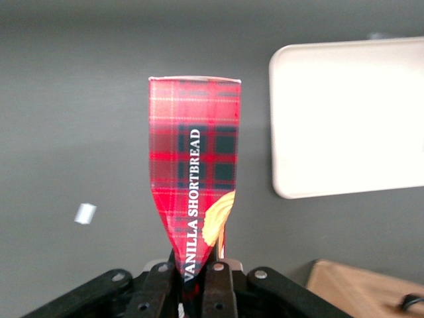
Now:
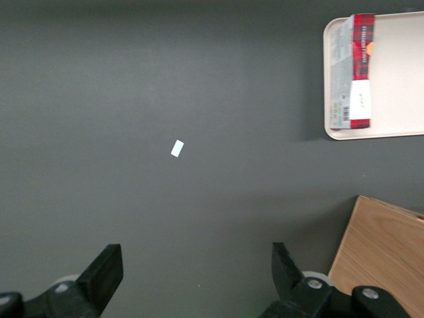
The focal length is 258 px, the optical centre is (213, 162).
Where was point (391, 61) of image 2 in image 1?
[350, 100]
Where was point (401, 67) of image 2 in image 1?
[361, 108]
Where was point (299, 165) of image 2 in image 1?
[241, 229]
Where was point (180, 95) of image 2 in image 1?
[79, 145]
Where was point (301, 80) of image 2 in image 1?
[239, 124]
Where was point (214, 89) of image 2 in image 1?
[125, 137]
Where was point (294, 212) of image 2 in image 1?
hidden
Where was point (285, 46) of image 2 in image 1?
hidden
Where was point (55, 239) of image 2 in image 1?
out of view
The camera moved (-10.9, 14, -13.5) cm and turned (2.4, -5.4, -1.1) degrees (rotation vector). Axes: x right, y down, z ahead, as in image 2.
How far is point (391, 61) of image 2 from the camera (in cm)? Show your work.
Match in image 1: (350, 100)
Lens distortion: small
Without the rotation = (350, 100) rotated by (-2.4, 5.4, 1.1) degrees = (383, 111)
Shift in y = 111 - 61 = 50 px
Pixels from centre = 111 - 162 = -51 px
Depth = (focal length · move down - pixels from centre · move ahead) / shift = (258 · 14 - (-51) · (-13.5)) / 50 = (3612 - 688.5) / 50 = 2923.5 / 50 = 58.5 cm
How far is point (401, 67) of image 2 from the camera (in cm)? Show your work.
Match in image 1: (361, 108)
Lens distortion: small
Without the rotation = (361, 108) rotated by (-2.4, 5.4, 1.1) degrees = (395, 119)
Shift in y = 119 - 67 = 52 px
Pixels from centre = 119 - 162 = -43 px
Depth = (focal length · move down - pixels from centre · move ahead) / shift = (258 · 14 - (-43) · (-13.5)) / 52 = (3612 - 580.5) / 52 = 3031.5 / 52 = 58.3 cm
